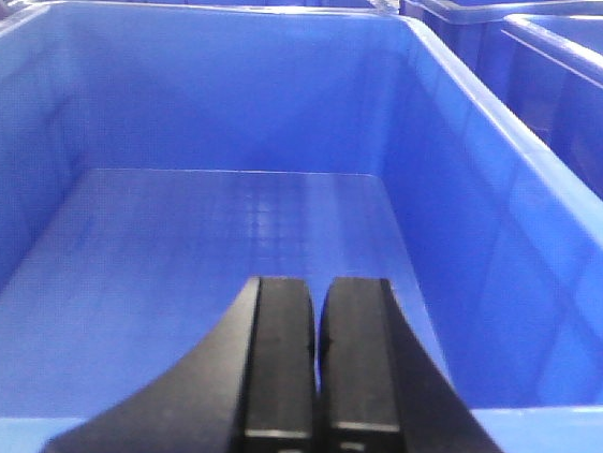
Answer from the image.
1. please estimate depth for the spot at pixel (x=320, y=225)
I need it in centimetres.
approx. 45.8 centimetres
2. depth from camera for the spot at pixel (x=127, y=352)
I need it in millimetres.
approx. 336 millimetres
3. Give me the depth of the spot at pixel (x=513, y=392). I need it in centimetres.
approx. 24.7 centimetres
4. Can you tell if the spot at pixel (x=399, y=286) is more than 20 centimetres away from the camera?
yes
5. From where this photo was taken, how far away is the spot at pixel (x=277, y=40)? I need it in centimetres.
approx. 46.0 centimetres
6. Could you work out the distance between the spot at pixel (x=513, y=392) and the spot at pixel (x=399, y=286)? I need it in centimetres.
approx. 15.5 centimetres
